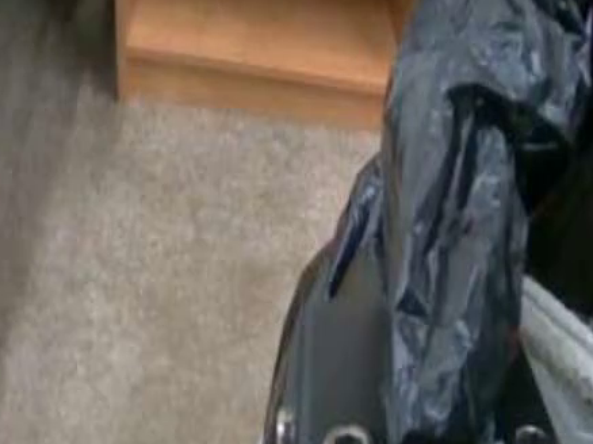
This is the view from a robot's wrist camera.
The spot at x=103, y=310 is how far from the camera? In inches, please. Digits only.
28.5
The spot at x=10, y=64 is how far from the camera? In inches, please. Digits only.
34.9
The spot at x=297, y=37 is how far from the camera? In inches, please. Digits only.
36.2
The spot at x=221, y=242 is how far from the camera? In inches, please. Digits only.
31.6
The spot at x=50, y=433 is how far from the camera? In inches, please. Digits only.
25.2
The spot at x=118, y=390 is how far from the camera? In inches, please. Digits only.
26.6
